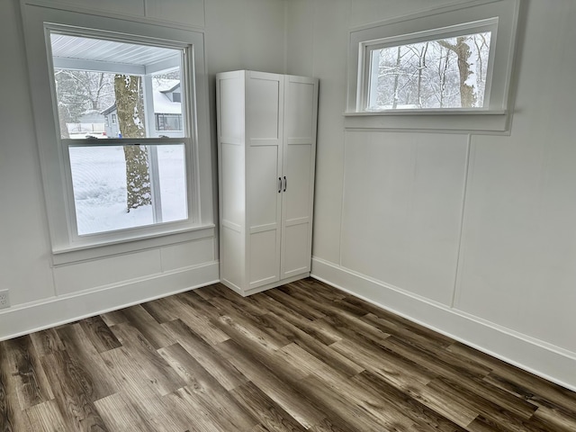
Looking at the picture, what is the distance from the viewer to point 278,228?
139 inches

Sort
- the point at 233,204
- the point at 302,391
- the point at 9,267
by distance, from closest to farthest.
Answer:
the point at 302,391 < the point at 9,267 < the point at 233,204

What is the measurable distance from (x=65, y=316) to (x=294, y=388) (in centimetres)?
186

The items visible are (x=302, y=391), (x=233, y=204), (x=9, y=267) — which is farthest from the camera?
(x=233, y=204)

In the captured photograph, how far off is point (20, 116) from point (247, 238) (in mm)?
1826

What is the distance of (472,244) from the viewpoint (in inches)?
104

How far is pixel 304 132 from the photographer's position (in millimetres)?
3520

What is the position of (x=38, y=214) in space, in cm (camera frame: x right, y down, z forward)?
(-176, -1, 270)

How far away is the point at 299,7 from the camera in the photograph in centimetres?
357

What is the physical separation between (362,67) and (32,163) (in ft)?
8.46

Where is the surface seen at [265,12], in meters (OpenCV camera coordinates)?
(-0.20, -1.89, 3.56)

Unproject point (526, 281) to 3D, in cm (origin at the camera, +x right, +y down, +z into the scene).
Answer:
(151, 41, 243)

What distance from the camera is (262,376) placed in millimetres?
2359

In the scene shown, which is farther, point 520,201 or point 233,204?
point 233,204

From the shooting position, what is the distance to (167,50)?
3154 mm

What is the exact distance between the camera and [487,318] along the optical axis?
264cm

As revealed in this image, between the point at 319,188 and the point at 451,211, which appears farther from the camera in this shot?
the point at 319,188

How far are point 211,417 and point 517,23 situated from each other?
2.80 meters

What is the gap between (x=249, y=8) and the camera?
3443 mm

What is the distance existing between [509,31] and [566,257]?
138 cm

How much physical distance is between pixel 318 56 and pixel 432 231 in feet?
6.13

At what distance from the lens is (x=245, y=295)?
3.43m

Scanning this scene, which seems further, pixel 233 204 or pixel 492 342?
pixel 233 204
